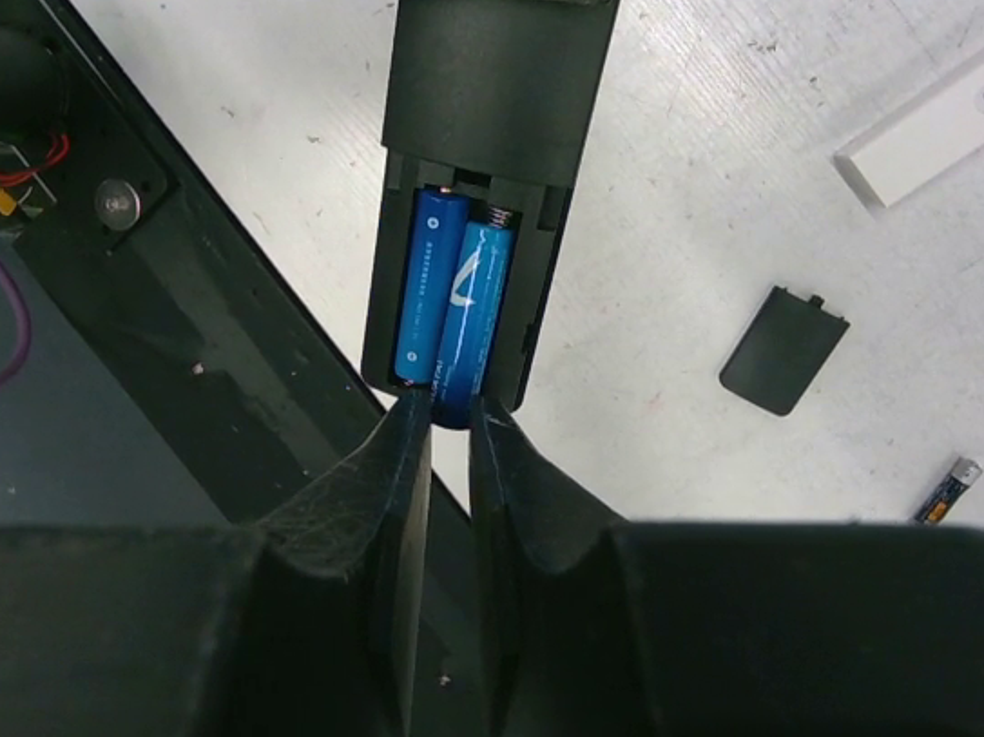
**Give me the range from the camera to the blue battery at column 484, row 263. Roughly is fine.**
The depth is 14 cm.

